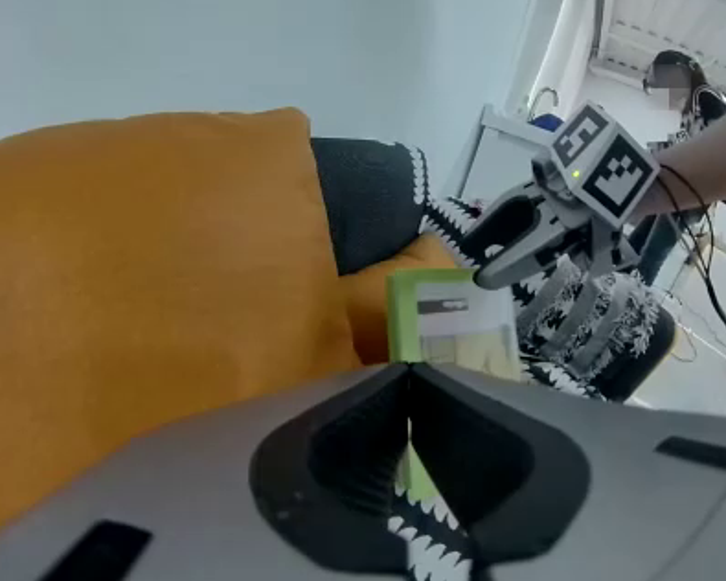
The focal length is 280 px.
Q: Pixel [311, 274] is how far from the camera, in cm? Reply in plain English.
A: Maybe 23.0cm.
Q: Taking 10cm as the threshold, is pixel [249, 243] beyond it from the camera? Reply YES or NO.
A: YES
Q: If you stretched a string from pixel [249, 243] straight to pixel [215, 282], how long would it be, in cm? Reply in plain English.
A: roughly 3.6cm
Q: Pixel [328, 133] and pixel [478, 50]: which one is nearer to the camera? Reply in plain English.
A: Pixel [328, 133] is closer to the camera.
Q: is pixel [537, 98] further away than 200cm from cam
Reply YES or NO.
A: NO
Q: Which one's nearer, pixel [215, 282] or pixel [460, 76]? Reply in plain English.
A: That's pixel [215, 282].
